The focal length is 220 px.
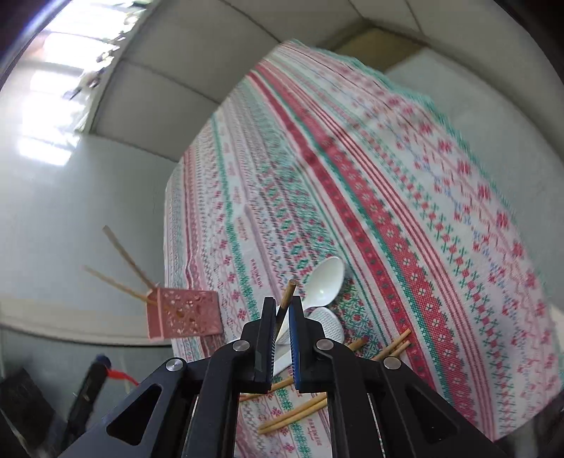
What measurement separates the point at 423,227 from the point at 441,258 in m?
0.03

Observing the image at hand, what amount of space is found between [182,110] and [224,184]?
0.74m

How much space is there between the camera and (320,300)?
8.10 inches

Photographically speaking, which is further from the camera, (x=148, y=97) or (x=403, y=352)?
(x=148, y=97)

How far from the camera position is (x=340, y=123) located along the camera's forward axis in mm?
229

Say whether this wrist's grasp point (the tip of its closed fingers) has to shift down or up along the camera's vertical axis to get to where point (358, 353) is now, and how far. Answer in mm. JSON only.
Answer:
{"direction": "down", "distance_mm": 64}

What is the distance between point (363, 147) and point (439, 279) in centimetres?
15.4

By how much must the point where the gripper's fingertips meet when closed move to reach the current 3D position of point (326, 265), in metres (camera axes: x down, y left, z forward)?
(-0.020, -0.040, 0.074)

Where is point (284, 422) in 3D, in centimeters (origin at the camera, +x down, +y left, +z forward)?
(22.1, -0.2, 20.9)

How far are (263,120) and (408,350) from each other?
40.1 cm

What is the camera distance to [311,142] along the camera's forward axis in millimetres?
260

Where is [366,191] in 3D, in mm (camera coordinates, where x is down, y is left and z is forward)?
(-57, -82, 201)

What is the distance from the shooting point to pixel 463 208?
137 mm

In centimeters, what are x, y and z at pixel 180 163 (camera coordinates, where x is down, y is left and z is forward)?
(-26.1, 32.0, 58.5)

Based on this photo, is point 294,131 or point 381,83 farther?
point 294,131

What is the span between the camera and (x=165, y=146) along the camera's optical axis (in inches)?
35.80

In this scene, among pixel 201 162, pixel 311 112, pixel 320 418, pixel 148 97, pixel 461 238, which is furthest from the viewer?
pixel 148 97

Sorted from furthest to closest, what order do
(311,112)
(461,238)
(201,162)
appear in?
1. (201,162)
2. (311,112)
3. (461,238)

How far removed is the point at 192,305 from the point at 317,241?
0.655 feet

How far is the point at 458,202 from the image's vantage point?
14.0 cm

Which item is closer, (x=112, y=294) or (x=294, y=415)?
(x=294, y=415)

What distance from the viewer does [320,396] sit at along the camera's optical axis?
0.634ft

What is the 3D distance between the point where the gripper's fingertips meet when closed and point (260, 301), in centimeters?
14.9

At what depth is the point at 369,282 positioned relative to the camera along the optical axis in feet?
0.62

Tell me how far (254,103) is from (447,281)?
17.76 inches

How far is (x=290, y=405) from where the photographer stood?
8.45 inches

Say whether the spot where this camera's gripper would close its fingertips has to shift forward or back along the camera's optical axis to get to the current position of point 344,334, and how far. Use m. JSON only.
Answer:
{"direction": "forward", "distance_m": 0.065}
